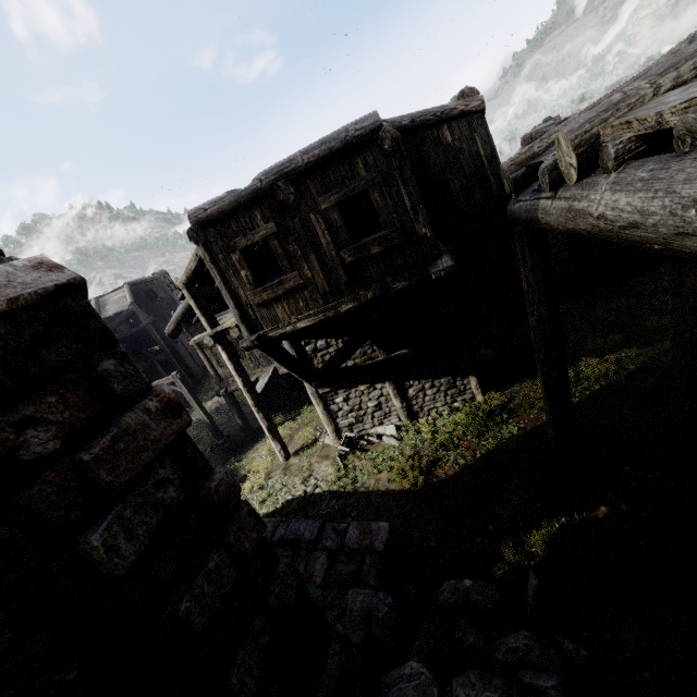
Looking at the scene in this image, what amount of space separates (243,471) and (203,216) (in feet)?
31.5

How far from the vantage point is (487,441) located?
895 cm

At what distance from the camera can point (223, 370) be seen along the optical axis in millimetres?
14438

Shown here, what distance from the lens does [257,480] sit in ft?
39.9

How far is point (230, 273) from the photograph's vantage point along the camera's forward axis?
7887 millimetres

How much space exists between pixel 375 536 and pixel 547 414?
389 cm

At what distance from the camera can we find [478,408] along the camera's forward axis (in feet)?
32.3

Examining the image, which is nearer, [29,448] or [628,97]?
[29,448]

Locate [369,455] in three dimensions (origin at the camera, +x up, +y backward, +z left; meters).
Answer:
(-3.29, -10.68, -0.65)

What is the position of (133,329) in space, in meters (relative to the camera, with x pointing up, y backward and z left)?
(1.43, -26.06, 16.09)

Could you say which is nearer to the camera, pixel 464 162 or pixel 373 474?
pixel 464 162

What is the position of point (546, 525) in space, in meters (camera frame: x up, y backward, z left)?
(-3.10, -6.10, -3.46)

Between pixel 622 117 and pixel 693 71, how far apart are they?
1.74 feet

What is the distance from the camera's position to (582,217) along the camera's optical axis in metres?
2.84

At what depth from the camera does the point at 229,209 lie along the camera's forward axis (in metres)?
7.29

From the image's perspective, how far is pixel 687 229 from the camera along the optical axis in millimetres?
1719

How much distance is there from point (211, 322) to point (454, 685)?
32.5ft

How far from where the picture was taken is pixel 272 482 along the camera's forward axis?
38.7 feet

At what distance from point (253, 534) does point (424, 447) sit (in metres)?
7.53

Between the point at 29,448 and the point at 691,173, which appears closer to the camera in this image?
the point at 691,173

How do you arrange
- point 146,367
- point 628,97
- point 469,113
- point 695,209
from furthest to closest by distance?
point 146,367 → point 469,113 → point 628,97 → point 695,209

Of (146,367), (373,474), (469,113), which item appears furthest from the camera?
(146,367)

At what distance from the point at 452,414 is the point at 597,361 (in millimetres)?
4303
